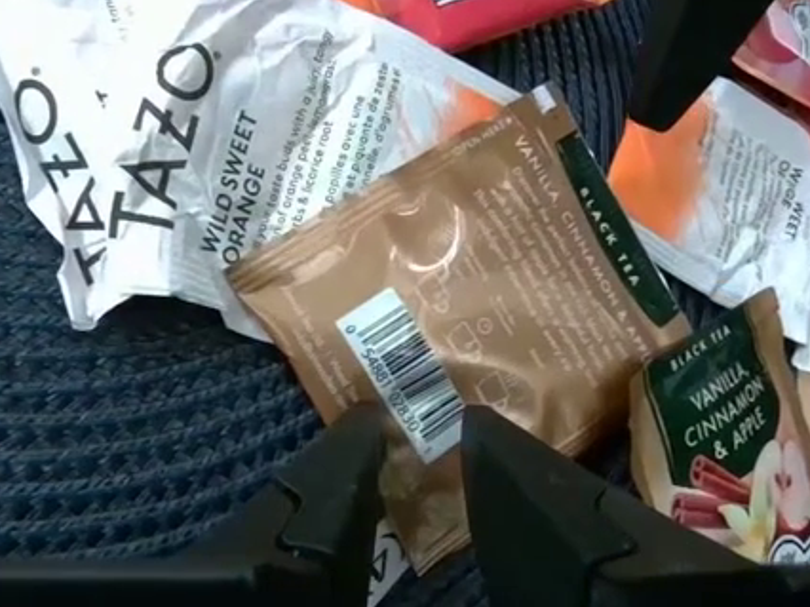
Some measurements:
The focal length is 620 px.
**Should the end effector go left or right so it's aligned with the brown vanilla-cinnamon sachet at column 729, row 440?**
Right

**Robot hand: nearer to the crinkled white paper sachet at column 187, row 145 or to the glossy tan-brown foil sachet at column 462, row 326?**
The glossy tan-brown foil sachet

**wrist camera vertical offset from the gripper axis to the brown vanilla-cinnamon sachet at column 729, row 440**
Down 0.2 in

